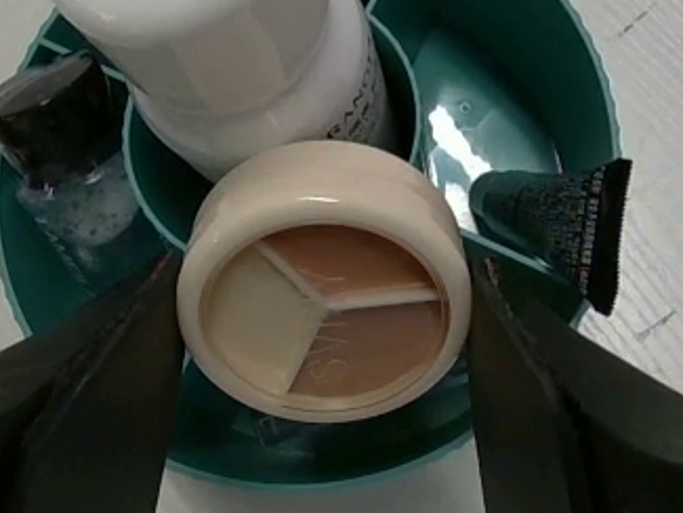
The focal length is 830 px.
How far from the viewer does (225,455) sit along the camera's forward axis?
0.191 metres

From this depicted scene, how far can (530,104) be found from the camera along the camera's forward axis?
250 mm

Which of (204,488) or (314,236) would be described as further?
(204,488)

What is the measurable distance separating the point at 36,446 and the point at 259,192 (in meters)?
0.057

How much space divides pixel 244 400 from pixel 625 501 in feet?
0.298

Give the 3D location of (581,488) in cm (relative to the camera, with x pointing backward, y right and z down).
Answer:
(-7.6, 2.2, 2.1)

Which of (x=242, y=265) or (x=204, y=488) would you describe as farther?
(x=204, y=488)

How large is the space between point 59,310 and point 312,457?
7.3 centimetres

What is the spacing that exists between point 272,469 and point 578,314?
0.075 meters

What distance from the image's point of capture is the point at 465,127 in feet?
0.865

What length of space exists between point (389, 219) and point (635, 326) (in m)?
0.166

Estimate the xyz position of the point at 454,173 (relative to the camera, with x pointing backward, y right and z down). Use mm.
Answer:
(-262, 36, -27)

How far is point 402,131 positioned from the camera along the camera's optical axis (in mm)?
172

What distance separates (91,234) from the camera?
199mm

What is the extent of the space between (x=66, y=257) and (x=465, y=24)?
0.134m

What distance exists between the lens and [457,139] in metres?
0.264

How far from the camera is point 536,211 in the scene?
0.180 m

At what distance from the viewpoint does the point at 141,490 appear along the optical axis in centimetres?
12.1

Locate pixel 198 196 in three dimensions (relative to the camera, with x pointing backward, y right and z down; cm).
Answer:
(-18.3, -3.2, -1.3)

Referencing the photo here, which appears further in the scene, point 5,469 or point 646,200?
point 646,200

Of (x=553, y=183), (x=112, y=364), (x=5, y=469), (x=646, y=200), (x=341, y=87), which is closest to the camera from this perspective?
(x=5, y=469)

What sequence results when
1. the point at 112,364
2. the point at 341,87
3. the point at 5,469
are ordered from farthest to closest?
the point at 341,87 → the point at 112,364 → the point at 5,469

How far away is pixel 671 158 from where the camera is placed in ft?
0.891
